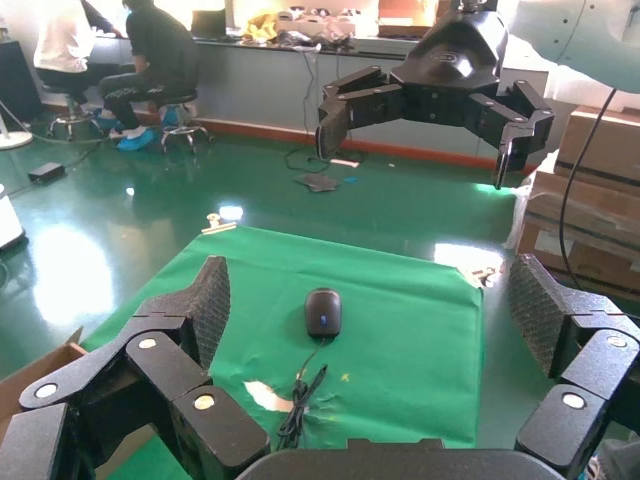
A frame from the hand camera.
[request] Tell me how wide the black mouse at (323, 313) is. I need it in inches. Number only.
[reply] 2.3
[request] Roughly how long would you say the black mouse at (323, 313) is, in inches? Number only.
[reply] 3.2
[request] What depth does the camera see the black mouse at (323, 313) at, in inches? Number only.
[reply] 27.3
